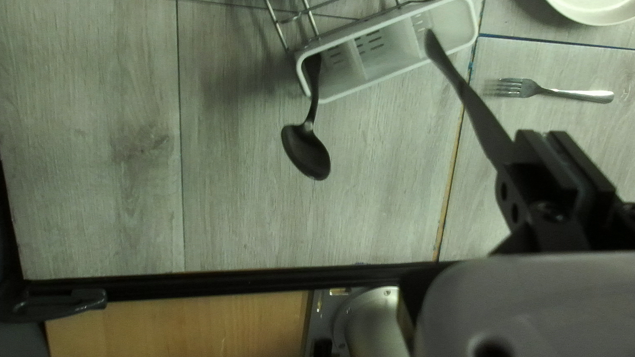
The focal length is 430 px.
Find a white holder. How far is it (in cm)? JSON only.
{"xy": [386, 46], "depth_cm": 39.3}
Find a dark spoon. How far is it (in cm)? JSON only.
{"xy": [306, 152], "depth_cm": 28.7}
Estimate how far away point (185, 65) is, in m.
0.41
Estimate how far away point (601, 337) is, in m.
0.07
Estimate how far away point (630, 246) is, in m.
0.11
